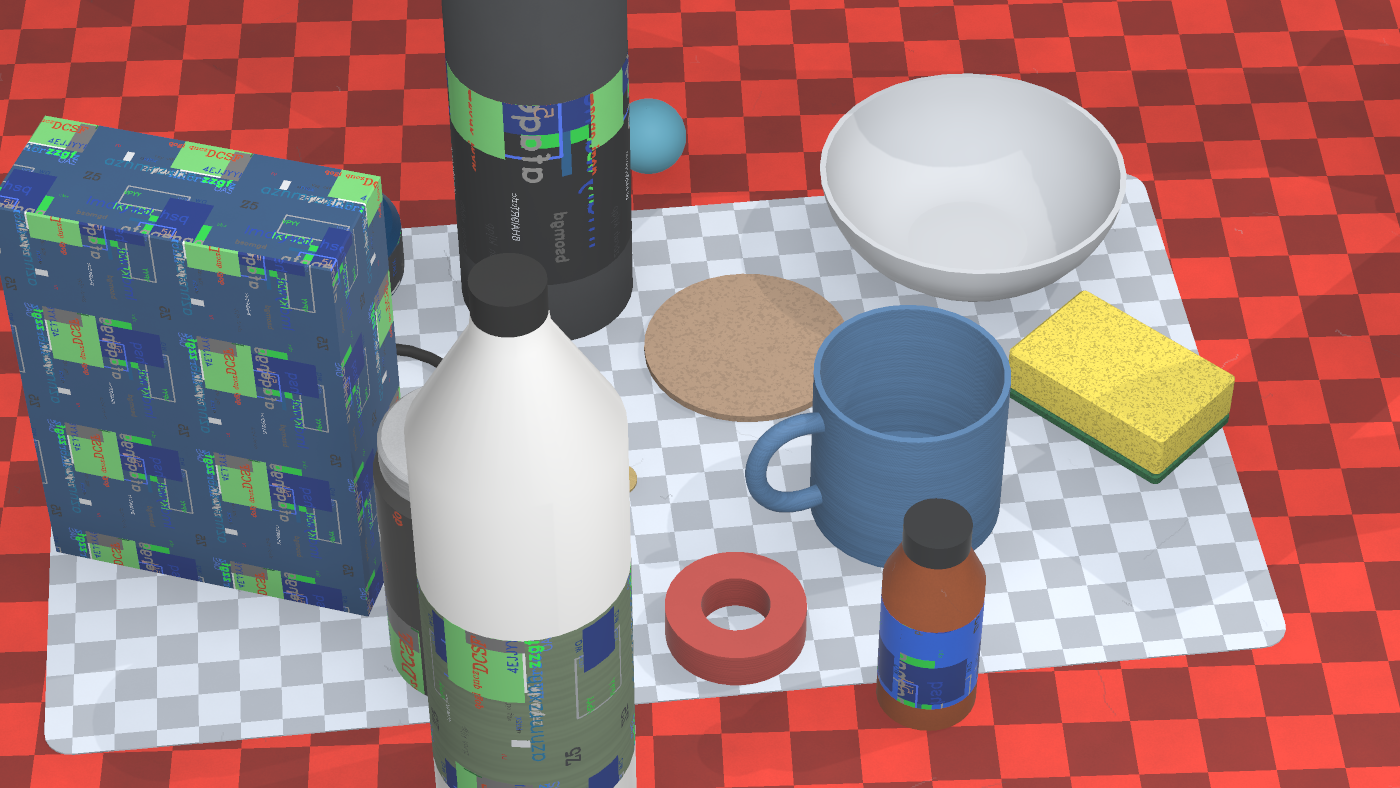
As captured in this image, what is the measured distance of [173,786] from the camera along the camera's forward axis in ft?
4.825

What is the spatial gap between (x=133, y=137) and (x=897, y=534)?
1.296ft

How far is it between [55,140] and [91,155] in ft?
0.065

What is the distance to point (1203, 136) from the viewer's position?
5.862 ft

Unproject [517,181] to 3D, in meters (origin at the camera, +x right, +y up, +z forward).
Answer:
(-0.088, 0.102, 1.597)

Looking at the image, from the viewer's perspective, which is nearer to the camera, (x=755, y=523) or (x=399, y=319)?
(x=755, y=523)

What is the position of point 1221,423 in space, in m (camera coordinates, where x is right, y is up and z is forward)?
(0.255, -0.014, 1.623)

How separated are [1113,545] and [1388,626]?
0.436 feet

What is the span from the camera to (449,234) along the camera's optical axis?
68.11 inches

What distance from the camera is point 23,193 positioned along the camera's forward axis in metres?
1.421

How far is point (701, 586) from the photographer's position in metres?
1.528

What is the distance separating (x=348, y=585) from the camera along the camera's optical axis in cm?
152.8

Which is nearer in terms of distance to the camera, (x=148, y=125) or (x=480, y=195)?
(x=480, y=195)

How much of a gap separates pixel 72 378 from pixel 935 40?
583mm

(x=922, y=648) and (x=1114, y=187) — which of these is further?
(x=1114, y=187)

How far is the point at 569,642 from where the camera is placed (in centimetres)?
133.4

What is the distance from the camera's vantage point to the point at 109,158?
1438 mm
